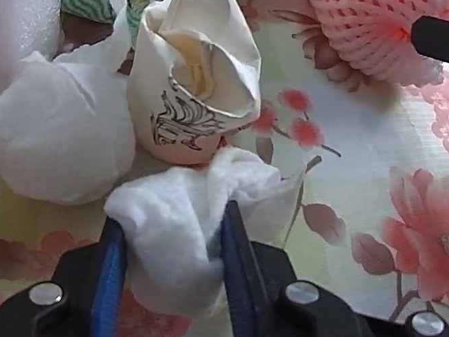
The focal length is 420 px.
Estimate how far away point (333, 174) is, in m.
0.183
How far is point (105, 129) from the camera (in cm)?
12.0
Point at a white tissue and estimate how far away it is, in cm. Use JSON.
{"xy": [58, 136], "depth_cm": 11.8}
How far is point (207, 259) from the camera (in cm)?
10.7
